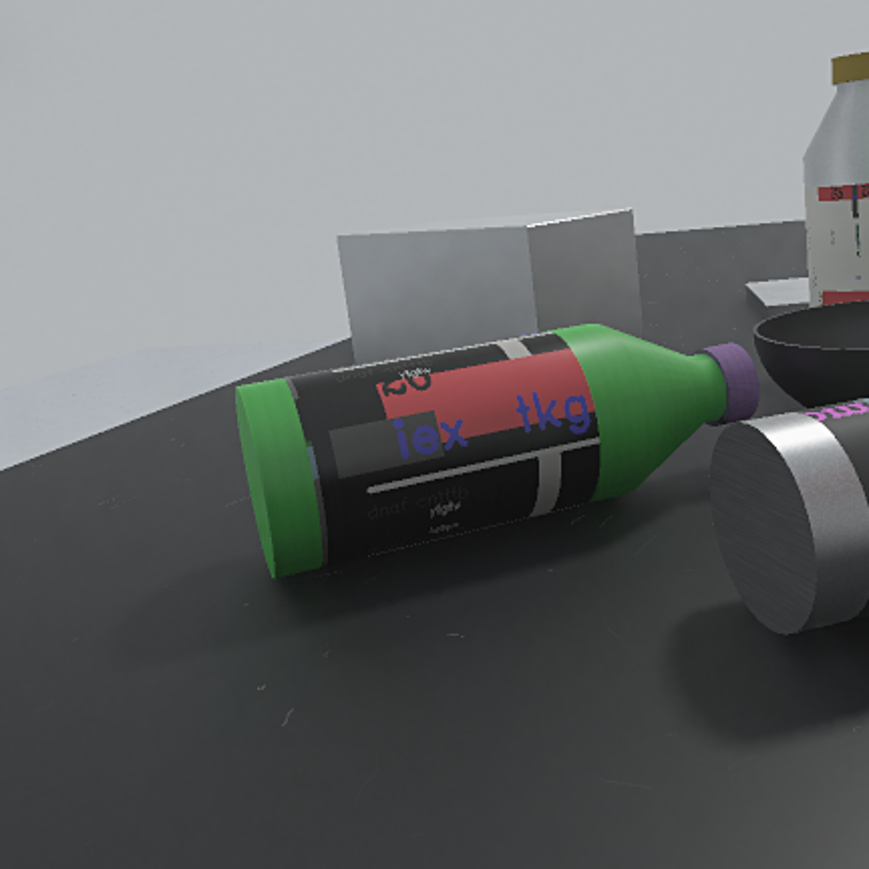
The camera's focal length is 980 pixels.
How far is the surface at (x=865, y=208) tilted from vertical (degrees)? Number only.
0
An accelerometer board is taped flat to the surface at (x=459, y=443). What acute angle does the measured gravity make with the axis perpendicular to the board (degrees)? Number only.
77
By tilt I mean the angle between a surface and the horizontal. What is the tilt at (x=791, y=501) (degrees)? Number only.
89
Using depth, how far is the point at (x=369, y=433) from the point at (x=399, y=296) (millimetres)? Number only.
322
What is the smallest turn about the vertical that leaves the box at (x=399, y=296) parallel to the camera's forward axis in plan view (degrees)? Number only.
35
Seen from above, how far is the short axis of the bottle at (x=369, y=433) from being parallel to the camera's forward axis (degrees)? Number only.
17
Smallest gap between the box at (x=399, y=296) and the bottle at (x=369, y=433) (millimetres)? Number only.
137
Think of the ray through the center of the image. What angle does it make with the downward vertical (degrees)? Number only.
75
